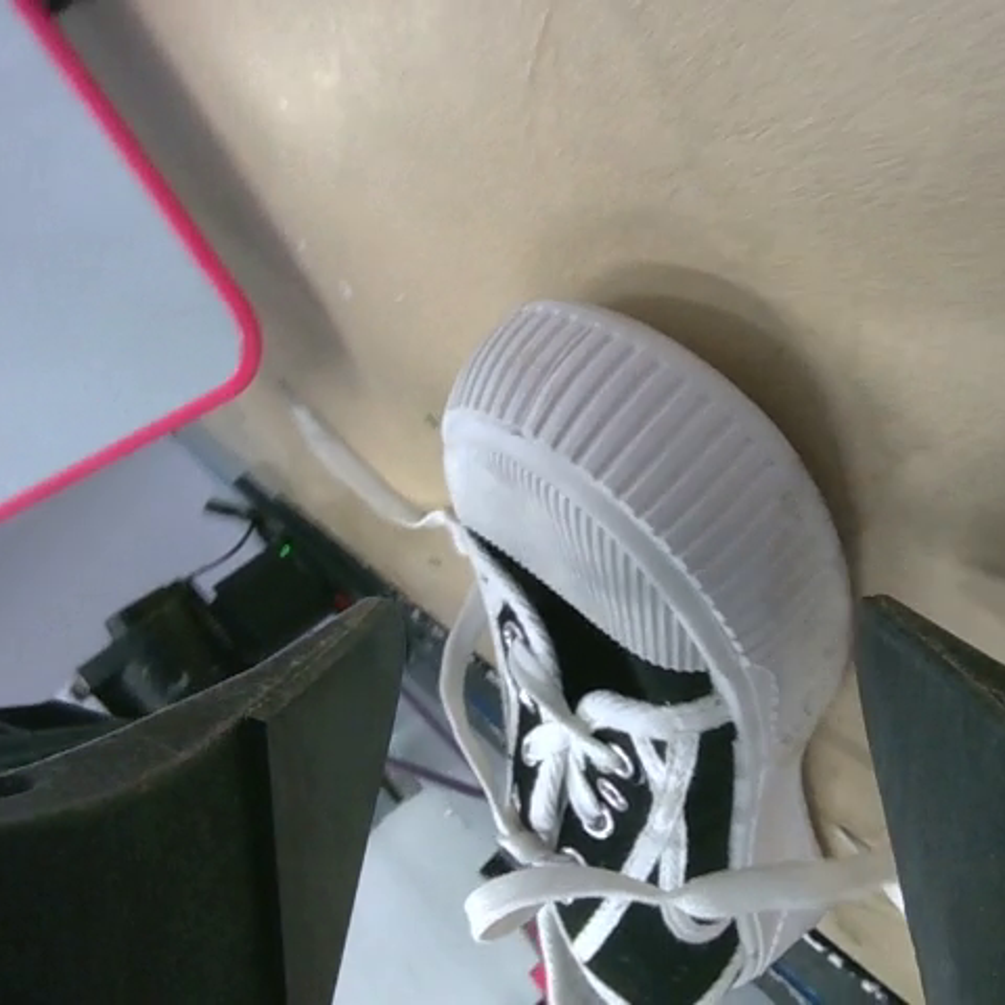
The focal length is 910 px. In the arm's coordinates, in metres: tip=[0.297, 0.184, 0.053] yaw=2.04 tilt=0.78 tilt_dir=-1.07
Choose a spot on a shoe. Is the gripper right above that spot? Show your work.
Shoe: pixel (641, 528)
Where the gripper would land: (646, 593)
Offset right in the picture ≈ -0.004 m
Offset up in the picture ≈ 0.012 m
Picture right, in the arm's axes = (cos(yaw), sin(yaw)) = (cos(2.04), sin(2.04)) = (-0.452, 0.892)
Picture up, in the arm's axes = (-sin(yaw), cos(yaw)) = (-0.892, -0.452)
Move = offset right × picture right + offset up × picture up = -0.004 × (-0.452, 0.892) + 0.012 × (-0.892, -0.452) = (-0.009, -0.009) m
Target = tip + move = (0.297, 0.184) + (-0.009, -0.009) = (0.288, 0.175) m
Distance to move = √((-0.009)² + (-0.009)²) = 0.013 m
Lined up (within 0.02 m)? 0.013 < 0.02, so yes
